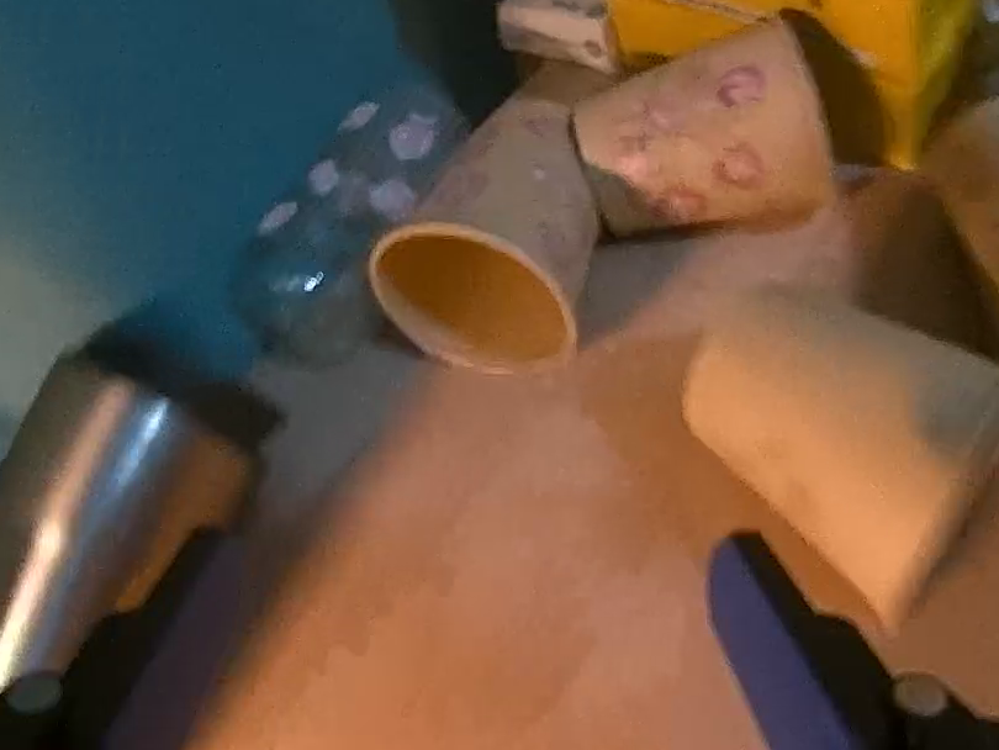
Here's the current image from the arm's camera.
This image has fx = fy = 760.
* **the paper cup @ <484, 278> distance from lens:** 277 mm
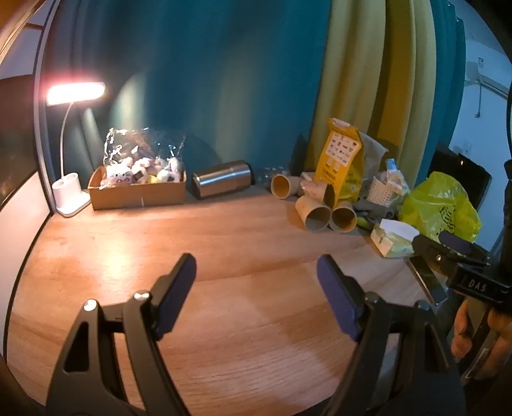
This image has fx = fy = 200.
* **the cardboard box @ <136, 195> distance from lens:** 401 mm
